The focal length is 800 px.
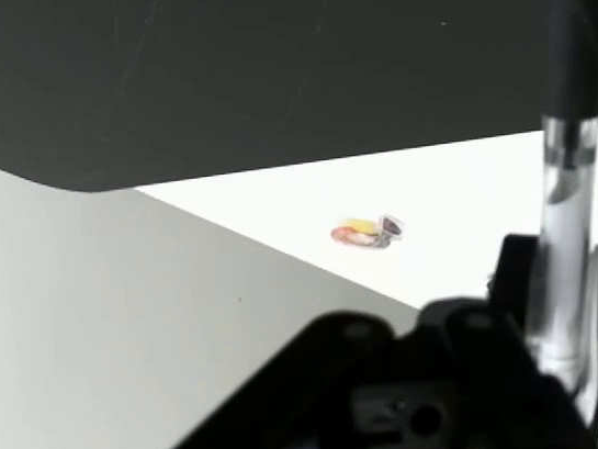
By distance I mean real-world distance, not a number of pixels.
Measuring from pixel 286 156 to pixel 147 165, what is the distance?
5.97 inches

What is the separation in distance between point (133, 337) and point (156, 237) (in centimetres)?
12.5

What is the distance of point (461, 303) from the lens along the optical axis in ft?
0.436

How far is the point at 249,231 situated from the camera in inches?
38.00

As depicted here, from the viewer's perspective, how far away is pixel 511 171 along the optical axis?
24.30 inches

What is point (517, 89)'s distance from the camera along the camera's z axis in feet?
1.512

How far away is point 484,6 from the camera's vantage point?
0.385 m

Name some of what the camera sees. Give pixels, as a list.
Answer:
- pen (580,18)

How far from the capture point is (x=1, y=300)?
950 mm

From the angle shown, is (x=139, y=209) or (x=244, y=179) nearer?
(x=244, y=179)

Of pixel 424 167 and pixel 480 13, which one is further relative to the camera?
pixel 424 167

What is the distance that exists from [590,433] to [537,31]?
34.2 cm

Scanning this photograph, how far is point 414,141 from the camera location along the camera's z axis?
0.570 meters

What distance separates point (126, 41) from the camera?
0.507 metres

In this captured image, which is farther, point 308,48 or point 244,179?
point 244,179

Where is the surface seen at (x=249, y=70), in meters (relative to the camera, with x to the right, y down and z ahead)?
(-0.030, -0.096, 0.513)

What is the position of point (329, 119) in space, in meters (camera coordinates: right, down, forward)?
(0.022, -0.073, 0.562)

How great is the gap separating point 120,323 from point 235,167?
395mm
